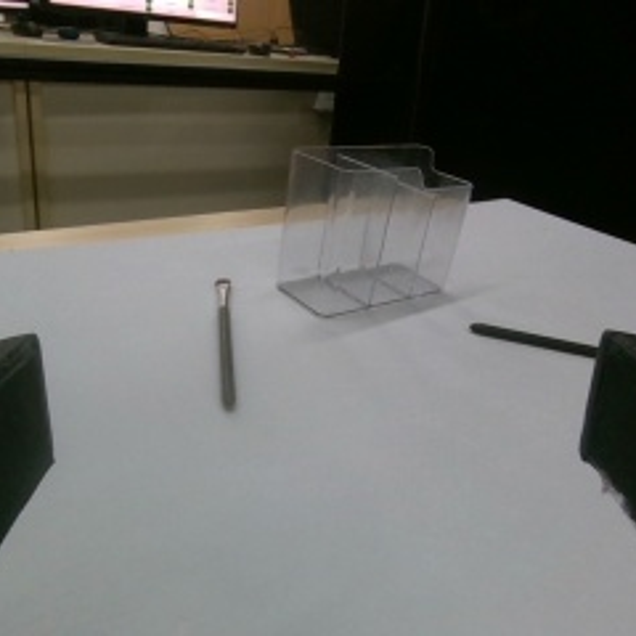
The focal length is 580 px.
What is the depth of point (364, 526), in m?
0.230
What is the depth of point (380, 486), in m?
0.251
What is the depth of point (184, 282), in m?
0.416
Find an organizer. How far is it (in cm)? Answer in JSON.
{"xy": [374, 208], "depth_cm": 36.3}
